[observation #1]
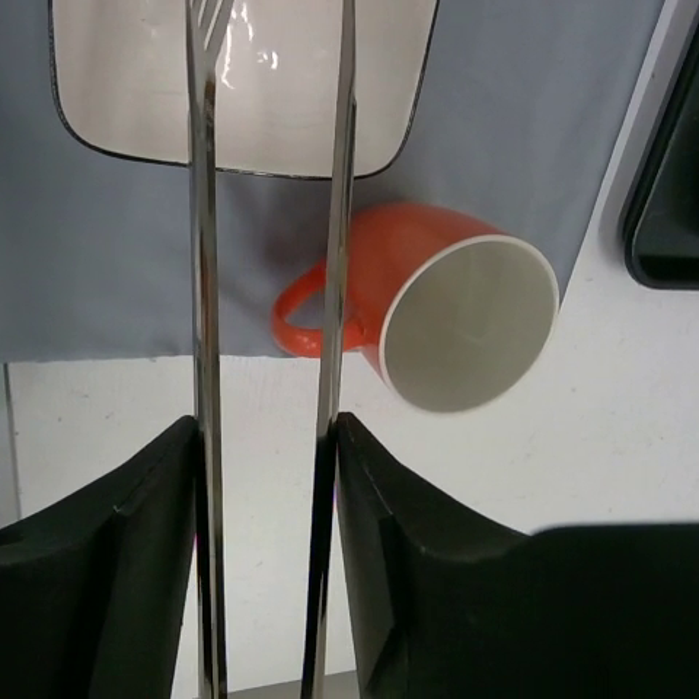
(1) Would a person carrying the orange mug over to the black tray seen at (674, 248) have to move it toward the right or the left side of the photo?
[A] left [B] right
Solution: [B] right
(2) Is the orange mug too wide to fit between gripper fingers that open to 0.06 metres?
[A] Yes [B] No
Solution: [A] Yes
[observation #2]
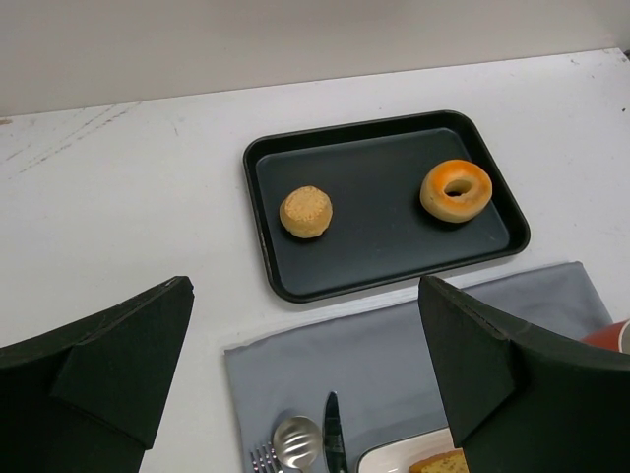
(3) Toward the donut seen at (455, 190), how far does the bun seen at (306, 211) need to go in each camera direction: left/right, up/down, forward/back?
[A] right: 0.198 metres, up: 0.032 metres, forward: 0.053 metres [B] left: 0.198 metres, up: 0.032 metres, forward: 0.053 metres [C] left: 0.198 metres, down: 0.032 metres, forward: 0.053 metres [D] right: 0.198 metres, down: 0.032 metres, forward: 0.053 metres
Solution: [A] right: 0.198 metres, up: 0.032 metres, forward: 0.053 metres
